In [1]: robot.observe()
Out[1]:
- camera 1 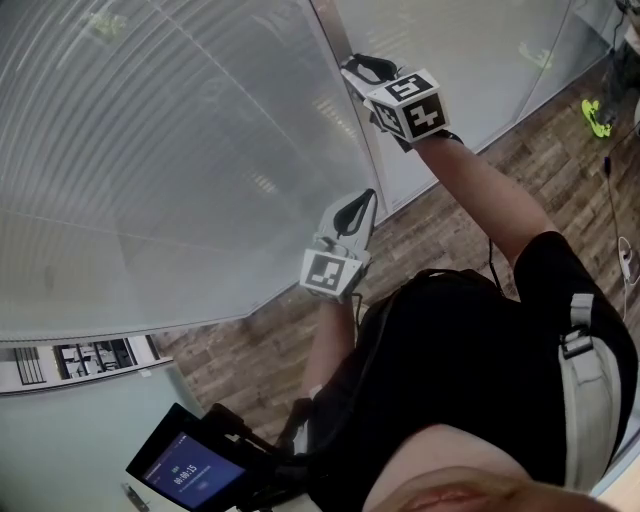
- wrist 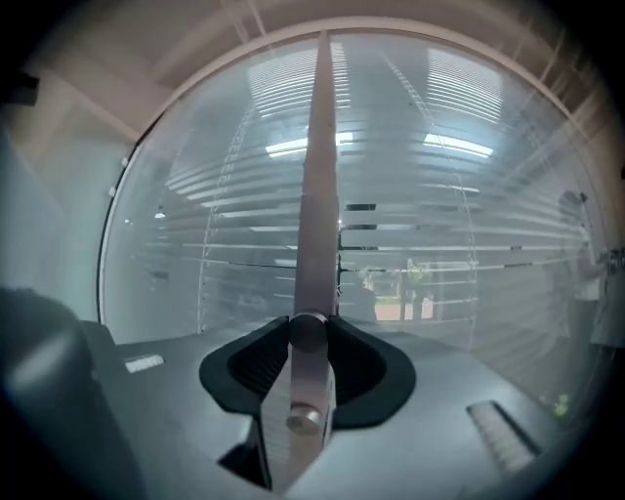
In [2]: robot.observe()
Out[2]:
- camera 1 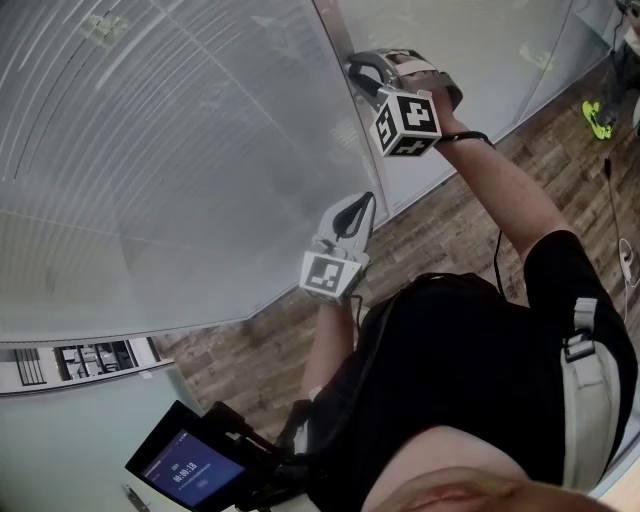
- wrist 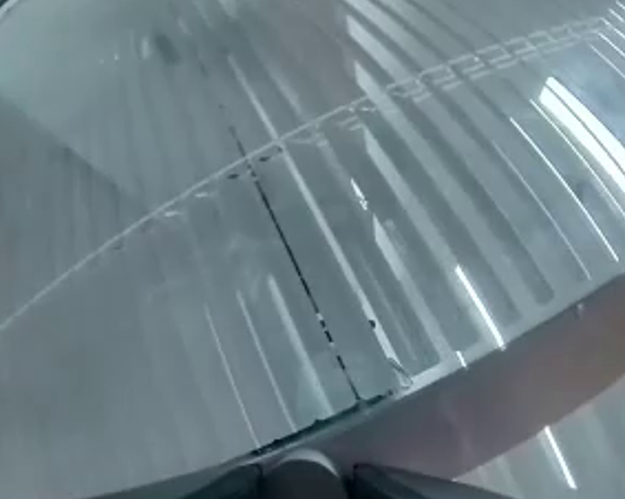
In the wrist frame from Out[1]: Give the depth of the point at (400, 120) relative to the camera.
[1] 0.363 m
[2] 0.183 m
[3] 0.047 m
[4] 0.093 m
2
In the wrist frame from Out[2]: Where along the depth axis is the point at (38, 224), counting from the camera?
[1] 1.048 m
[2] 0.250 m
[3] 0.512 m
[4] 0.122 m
2
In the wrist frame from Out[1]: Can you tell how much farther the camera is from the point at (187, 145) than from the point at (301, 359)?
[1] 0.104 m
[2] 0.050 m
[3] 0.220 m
3
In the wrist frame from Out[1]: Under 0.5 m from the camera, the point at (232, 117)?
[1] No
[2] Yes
2
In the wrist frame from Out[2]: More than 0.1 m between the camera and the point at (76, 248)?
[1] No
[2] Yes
2
